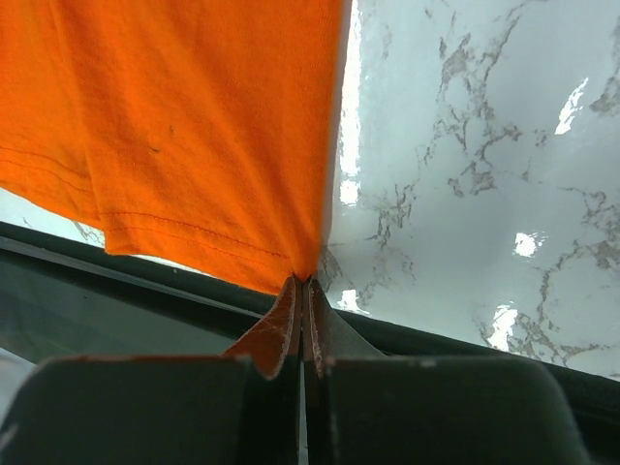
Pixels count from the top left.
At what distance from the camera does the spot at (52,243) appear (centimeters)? 23.3 centimeters.
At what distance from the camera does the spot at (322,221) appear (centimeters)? 13.6 centimeters.
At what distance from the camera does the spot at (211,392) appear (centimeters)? 3.2 centimeters.
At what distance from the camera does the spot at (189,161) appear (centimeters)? 14.4 centimeters.
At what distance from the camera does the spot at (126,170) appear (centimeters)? 15.8 centimeters.
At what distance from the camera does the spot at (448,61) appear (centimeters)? 9.6 centimeters.
